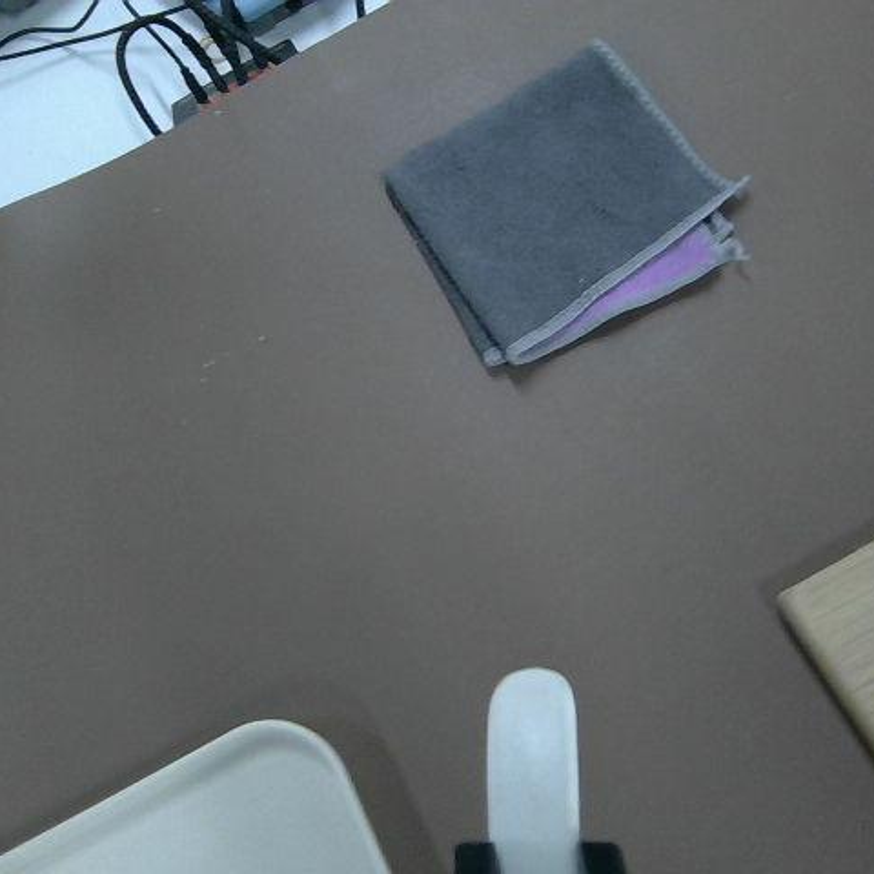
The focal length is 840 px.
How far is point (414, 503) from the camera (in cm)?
36.5
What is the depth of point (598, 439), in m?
0.359
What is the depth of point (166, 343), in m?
0.409
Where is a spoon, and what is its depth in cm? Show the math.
Location: (534, 747)
Endpoints: (486, 774), (577, 770)
Span in the image = sqrt((577 - 486)^2 + (774 - 770)^2) = 91 px
True span: about 1.7 cm
Depth = focal length * true span / span in the image = 840 * 1.7 / 91 = 15.7 cm
